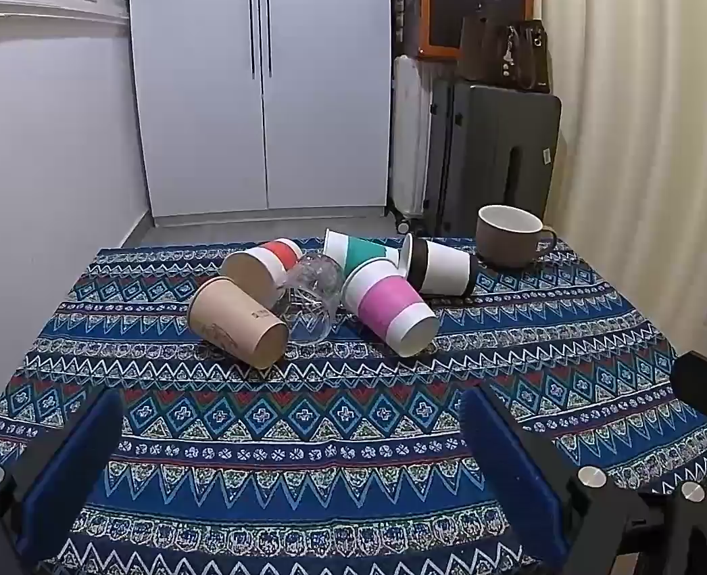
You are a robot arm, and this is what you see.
Is the cups at x=313, y=293 set back farther from the camera than pixel x=512, y=287? Write 1 for yes and 0 for no.
0
So how far away from us is pixel x=411, y=217 in this picture? Give it in centimetres. Digits only.
162.6
How much distance separates the camera from pixel x=278, y=35? Give it in centimetres. Digits only.
132.9
Depth reading at pixel x=7, y=118? Give it in centimetres. Digits only.
61.4
So how far is pixel x=278, y=35 from the cups at x=313, y=293? Give it in centimetres. Digits only.
130.3
How far is pixel x=7, y=118 away from pixel x=448, y=374? Give it in centimetres. Digits only.
96.6
What's the distance from my viewpoint to pixel x=38, y=501? Give it in centimetres. Digits only.
5.4
depth from camera for pixel x=448, y=374
Give it in centimetres. Digits only.
40.4
